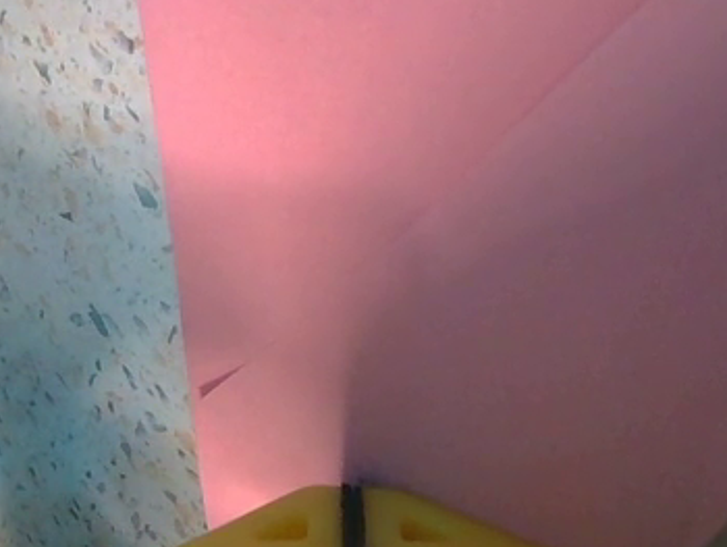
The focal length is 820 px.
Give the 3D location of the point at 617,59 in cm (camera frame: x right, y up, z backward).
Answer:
(1.9, 1.6, -6.0)

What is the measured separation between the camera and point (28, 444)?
0.150 meters

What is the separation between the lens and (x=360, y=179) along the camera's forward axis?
8.0 cm

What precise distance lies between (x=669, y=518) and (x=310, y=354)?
4.1 cm

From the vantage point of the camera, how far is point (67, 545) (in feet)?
0.509

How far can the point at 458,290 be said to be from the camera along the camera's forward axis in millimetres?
77

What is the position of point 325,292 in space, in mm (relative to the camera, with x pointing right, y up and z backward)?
(-4, -2, -88)

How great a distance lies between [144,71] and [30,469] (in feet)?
0.306

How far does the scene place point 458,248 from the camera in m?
0.076

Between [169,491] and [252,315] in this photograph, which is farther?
[169,491]

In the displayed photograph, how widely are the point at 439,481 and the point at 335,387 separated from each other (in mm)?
15

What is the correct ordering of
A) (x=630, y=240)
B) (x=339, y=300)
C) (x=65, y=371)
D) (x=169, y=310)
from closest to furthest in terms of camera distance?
(x=630, y=240)
(x=339, y=300)
(x=169, y=310)
(x=65, y=371)

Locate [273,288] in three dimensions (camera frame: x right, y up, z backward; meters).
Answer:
(-0.010, -0.002, -0.093)

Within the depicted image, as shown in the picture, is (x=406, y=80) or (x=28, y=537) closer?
(x=406, y=80)

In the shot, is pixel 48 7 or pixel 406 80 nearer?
pixel 406 80

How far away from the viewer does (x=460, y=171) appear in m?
0.073

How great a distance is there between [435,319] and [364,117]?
21 mm

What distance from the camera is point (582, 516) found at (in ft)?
0.251

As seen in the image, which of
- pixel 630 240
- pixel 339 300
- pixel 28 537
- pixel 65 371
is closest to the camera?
pixel 630 240

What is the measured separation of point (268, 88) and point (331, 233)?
0.016 meters

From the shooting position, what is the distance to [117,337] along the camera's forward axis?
0.117 m

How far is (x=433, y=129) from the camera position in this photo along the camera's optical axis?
0.073 metres
